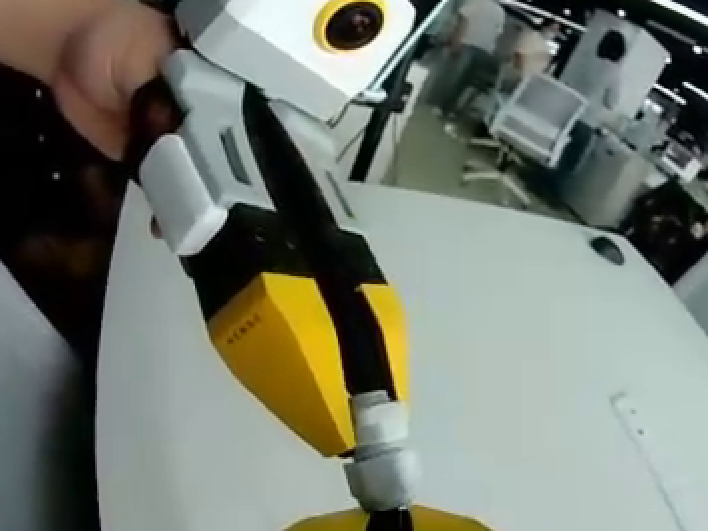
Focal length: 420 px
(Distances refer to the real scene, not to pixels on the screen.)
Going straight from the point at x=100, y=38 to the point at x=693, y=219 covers 267.8cm.
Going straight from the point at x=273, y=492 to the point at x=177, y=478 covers 7.0cm.
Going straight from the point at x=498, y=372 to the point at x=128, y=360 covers 37.3cm.
